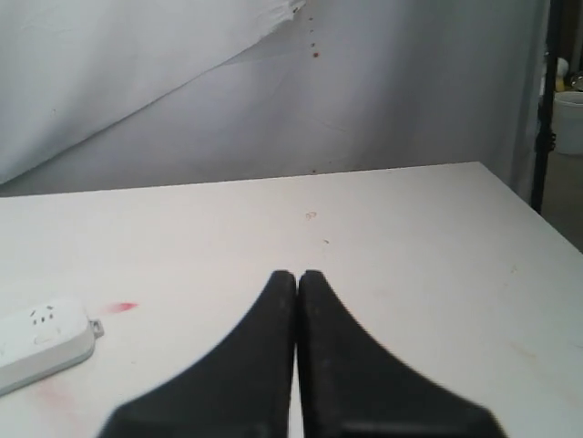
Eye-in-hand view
Query: The power strip — how much sideways and how much up or down to line up?
Result: left 19.3 centimeters and down 15.5 centimeters
